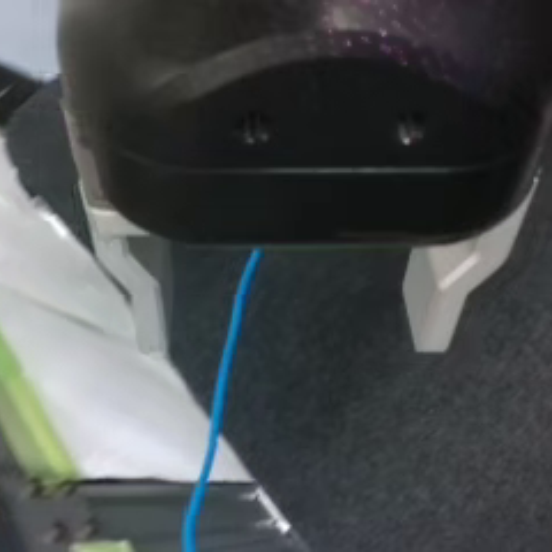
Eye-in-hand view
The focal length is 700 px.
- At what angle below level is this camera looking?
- Approximately 5°
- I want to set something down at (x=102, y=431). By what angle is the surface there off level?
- Approximately 1°
